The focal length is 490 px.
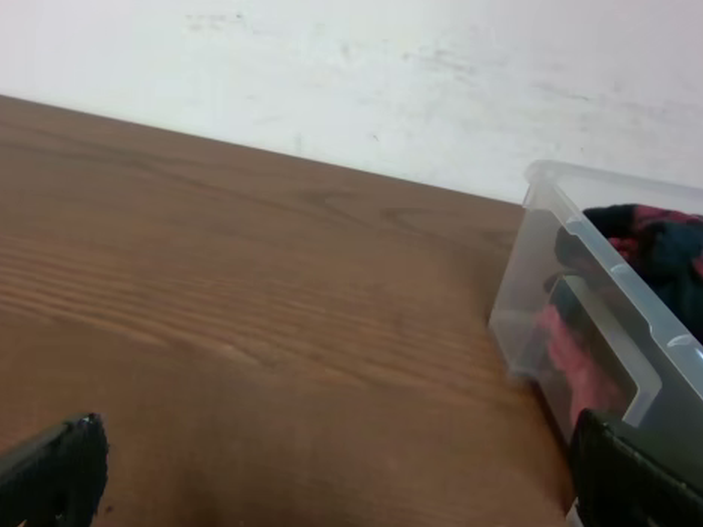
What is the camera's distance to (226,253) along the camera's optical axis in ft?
1.356

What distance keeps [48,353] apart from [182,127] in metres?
0.376

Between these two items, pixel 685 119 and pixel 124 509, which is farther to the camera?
pixel 685 119

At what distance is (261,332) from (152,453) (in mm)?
114

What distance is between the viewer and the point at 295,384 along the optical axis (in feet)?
1.033

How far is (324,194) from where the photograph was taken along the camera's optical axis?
0.542 meters

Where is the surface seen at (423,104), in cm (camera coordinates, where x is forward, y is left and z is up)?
(56.2, -8.1, 18.1)

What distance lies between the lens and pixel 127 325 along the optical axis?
0.322 meters

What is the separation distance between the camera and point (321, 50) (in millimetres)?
533

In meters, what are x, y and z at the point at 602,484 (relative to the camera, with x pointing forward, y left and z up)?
(0.081, -0.041, -0.036)

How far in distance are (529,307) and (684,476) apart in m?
0.291

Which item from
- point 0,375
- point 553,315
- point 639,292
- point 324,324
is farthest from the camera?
point 324,324

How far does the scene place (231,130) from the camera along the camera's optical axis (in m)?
0.591

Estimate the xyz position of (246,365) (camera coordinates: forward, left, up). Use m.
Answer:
(0.318, 0.070, -0.067)

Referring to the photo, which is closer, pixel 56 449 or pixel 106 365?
pixel 56 449

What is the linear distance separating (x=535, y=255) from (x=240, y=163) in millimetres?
358

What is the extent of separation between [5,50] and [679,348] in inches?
27.66

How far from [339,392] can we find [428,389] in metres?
0.063

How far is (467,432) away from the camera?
1.032 ft

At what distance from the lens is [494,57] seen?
0.530 m

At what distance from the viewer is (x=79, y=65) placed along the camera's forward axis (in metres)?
0.555

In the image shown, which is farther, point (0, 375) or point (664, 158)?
point (664, 158)

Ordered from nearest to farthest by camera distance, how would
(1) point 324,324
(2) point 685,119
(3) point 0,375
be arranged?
(3) point 0,375, (1) point 324,324, (2) point 685,119
